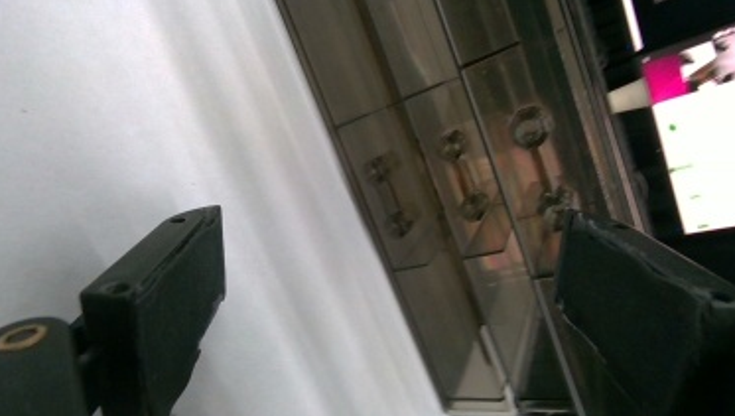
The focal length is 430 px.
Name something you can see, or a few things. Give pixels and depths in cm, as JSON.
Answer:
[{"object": "lit screen", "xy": [708, 158], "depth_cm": 116.7}]

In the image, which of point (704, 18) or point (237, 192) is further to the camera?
point (704, 18)

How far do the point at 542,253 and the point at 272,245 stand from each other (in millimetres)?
103

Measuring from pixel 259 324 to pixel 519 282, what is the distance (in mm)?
105

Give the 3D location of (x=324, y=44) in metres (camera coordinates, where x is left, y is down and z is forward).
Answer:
(0.018, -0.068, 0.176)

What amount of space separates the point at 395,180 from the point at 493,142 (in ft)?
0.14

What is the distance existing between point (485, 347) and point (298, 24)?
0.16 metres

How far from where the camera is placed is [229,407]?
0.12 m

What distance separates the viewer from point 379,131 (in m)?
0.18

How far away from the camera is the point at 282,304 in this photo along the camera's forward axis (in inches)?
5.78

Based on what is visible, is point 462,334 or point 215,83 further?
point 462,334

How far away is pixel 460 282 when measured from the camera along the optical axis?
189 millimetres

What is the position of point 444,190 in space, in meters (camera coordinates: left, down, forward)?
(-0.031, -0.007, 0.176)

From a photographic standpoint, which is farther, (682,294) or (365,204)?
(365,204)

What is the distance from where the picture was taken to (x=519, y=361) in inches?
7.48

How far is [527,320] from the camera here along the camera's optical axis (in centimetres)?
18.2

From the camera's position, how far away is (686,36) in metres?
1.16

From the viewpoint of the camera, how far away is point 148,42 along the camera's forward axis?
0.402 ft
